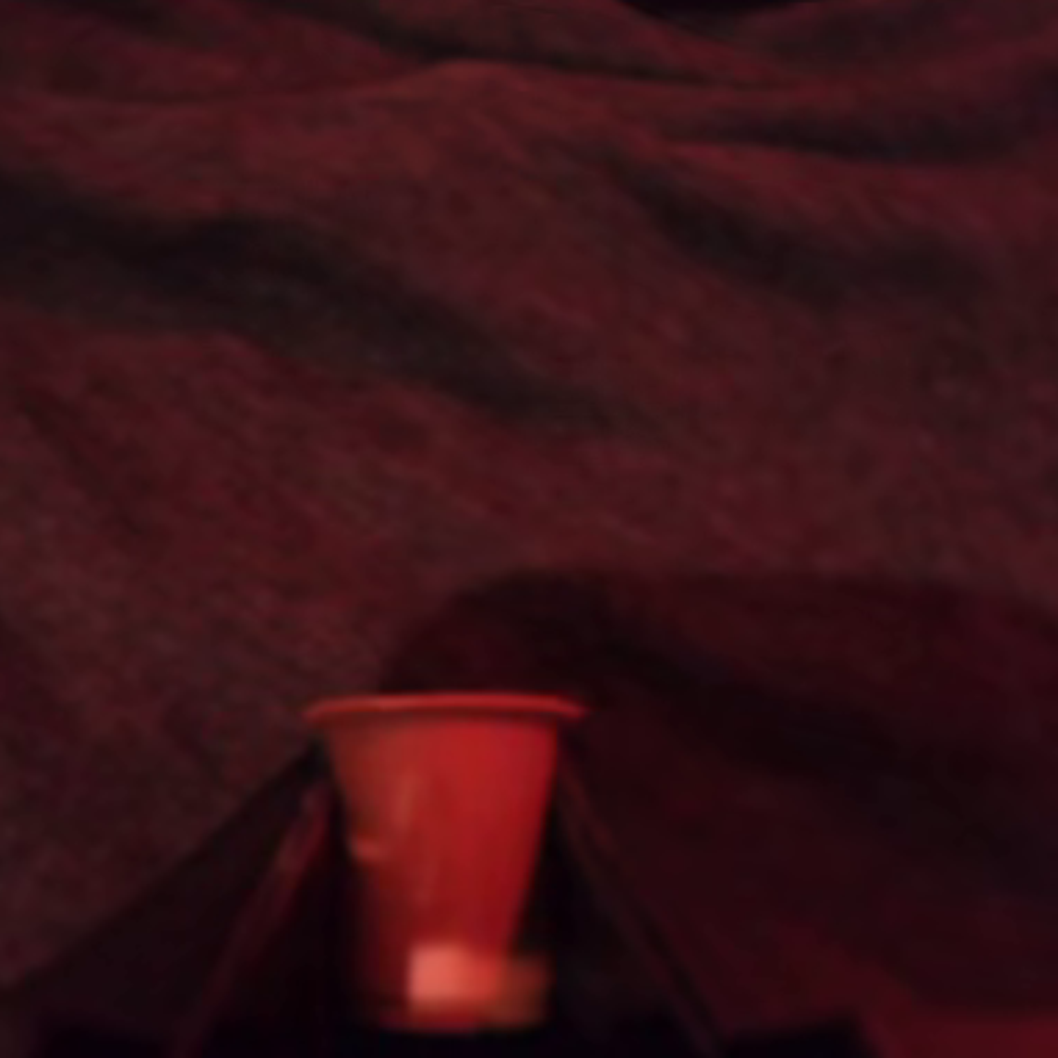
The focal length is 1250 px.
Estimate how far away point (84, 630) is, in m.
0.140
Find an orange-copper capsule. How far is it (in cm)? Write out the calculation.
Pixel: (436, 848)
Endpoints: (445, 693), (445, 1031)
Size in the image = 1031 - 693 = 338 px
Physical size ≈ 2.8 cm
Distance from the camera = focal length × physical size / size in the image = 1250 × 2.8 / 338 = 10.4 cm
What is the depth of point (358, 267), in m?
0.164
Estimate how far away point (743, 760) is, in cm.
13.9
